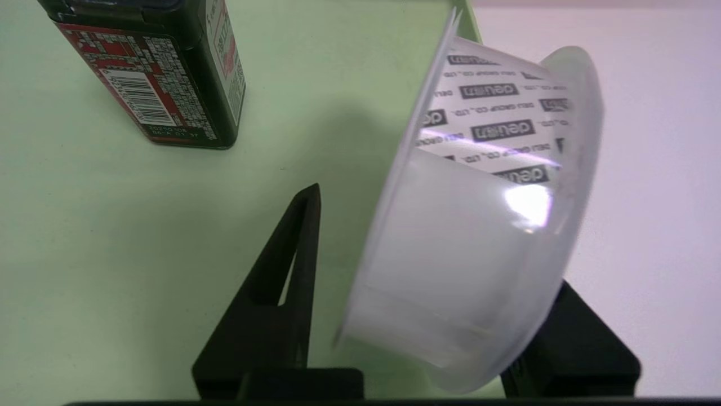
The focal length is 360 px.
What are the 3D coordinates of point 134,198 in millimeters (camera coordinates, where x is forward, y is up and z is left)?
(161, 3, 101)

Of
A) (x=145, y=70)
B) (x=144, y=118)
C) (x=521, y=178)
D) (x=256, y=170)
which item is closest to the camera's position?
(x=521, y=178)

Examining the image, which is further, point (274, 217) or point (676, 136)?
point (676, 136)

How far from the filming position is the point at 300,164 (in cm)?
17.6

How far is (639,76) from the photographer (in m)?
0.228

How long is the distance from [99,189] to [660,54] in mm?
339

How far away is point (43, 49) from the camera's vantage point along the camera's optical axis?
18.5 cm

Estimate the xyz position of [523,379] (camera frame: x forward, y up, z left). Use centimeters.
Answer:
(8.3, -4.0, -3.7)

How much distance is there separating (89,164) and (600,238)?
24.8cm

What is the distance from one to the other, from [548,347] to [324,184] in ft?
0.391

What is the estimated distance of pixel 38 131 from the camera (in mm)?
168

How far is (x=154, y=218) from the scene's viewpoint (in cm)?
15.9

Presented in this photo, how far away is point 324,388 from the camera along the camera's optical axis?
2.65 inches

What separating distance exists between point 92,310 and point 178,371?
43 mm

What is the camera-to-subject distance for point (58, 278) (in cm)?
14.5

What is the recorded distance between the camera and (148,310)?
14.4 cm

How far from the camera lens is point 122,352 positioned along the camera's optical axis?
0.138m

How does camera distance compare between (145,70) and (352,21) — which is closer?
(145,70)

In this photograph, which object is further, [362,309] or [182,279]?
[182,279]

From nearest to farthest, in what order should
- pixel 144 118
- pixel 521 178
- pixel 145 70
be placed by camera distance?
pixel 521 178
pixel 145 70
pixel 144 118

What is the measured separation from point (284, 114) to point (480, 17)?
14.6 centimetres

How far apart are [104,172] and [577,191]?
0.185 metres

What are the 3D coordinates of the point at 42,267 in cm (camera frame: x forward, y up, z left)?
(14.6, -2.5, 12.9)
